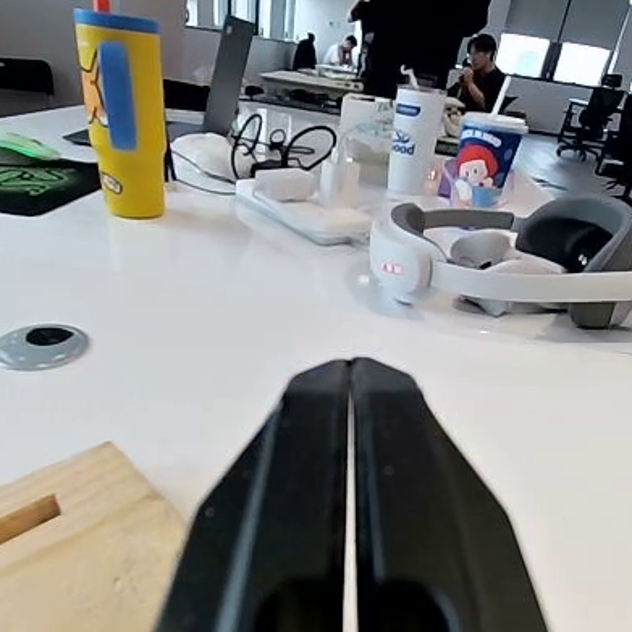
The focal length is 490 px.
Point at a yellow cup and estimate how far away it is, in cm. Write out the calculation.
Location: (120, 47)
Endpoints: (87, 116), (163, 109)
Apparent size = sqrt((163 - 87)**2 + (116 - 109)**2) = 76 px
True size ~ 8.1 cm
Depth = focal length * true size / apparent size = 490 * 8.1 / 76 = 52.2 cm
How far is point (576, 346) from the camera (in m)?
0.433
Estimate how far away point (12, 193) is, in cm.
62.1
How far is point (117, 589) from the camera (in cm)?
17.5
